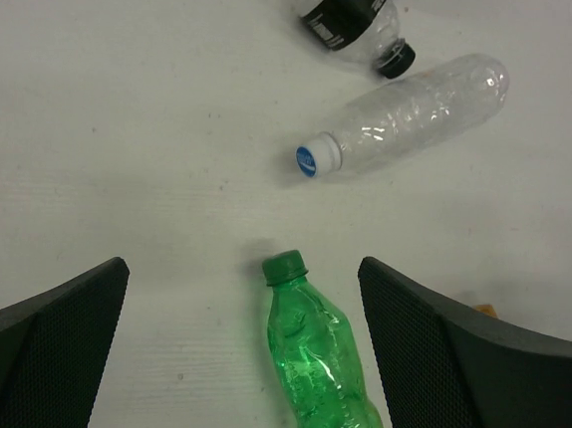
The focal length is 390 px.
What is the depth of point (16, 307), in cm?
9.9
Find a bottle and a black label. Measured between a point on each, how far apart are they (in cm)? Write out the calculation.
Bottle: at (311, 341), depth: about 26.9 cm
Black label: at (351, 5), depth: about 29.8 cm
Difference in the image plane: about 25.3 cm
Depth difference = 29.8 - 26.9 = 2.9 cm
Total distance = sqrt(difference in the image plane^2 + depth difference^2) = sqrt(25.3^2 + 2.9^2) = 25.5 cm
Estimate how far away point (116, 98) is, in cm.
28.5
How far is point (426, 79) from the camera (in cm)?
32.3
